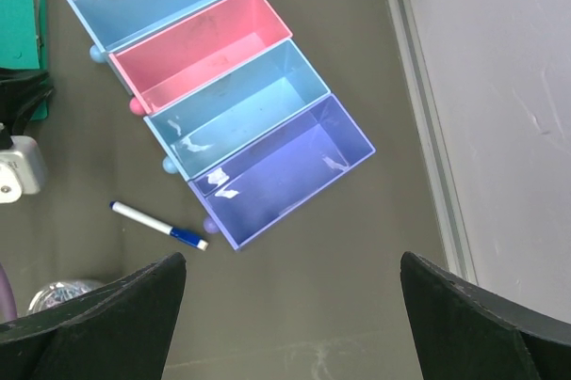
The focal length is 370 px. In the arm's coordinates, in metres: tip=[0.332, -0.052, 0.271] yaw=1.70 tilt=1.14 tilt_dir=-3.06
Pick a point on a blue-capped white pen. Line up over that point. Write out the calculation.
Blue-capped white pen: at (185, 236)
Spot straight below the gripper: (270, 290)
Gap right in the image ≈ -0.091 m
Gap up in the image ≈ 0.053 m
Image right, in the arm's axes = (cos(yaw), sin(yaw)) = (cos(1.70), sin(1.70)) = (-0.129, 0.992)
Image up, in the arm's axes = (-sin(yaw), cos(yaw)) = (-0.992, -0.129)
Move = gap right × image right + gap up × image up = -0.091 × (-0.129, 0.992) + 0.053 × (-0.992, -0.129) = (-0.041, -0.097) m
Goal = tip + move = (0.332, -0.052) + (-0.041, -0.097) = (0.291, -0.149) m
Length of the move = √((-0.041)² + (-0.097)²) = 0.105 m
Lined up before moving (within 0.02 m)? 0.105 ≥ 0.02, so no
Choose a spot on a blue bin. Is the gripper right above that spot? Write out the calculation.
Blue bin: at (214, 121)
Spot straight below the gripper: (270, 290)
Gap right in the image ≈ -0.069 m
Gap up in the image ≈ 0.188 m
Image right, in the arm's axes = (cos(yaw), sin(yaw)) = (cos(1.70), sin(1.70)) = (-0.129, 0.992)
Image up, in the arm's axes = (-sin(yaw), cos(yaw)) = (-0.992, -0.129)
Move = gap right × image right + gap up × image up = -0.069 × (-0.129, 0.992) + 0.188 × (-0.992, -0.129) = (-0.178, -0.093) m
Goal = tip + move = (0.332, -0.052) + (-0.178, -0.093) = (0.154, -0.145) m
Length of the move = √((-0.178)² + (-0.093)²) = 0.201 m
Lined up (within 0.02 m)? 0.201 ≥ 0.02, so no
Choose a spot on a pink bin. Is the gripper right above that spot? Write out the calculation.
Pink bin: at (203, 46)
Spot straight below the gripper: (270, 290)
Gap right in the image ≈ -0.084 m
Gap up in the image ≈ 0.271 m
Image right, in the arm's axes = (cos(yaw), sin(yaw)) = (cos(1.70), sin(1.70)) = (-0.129, 0.992)
Image up, in the arm's axes = (-sin(yaw), cos(yaw)) = (-0.992, -0.129)
Move = gap right × image right + gap up × image up = -0.084 × (-0.129, 0.992) + 0.271 × (-0.992, -0.129) = (-0.258, -0.118) m
Goal = tip + move = (0.332, -0.052) + (-0.258, -0.118) = (0.074, -0.170) m
Length of the move = √((-0.258)² + (-0.118)²) = 0.284 m
Lined up (within 0.02 m)? 0.284 ≥ 0.02, so no
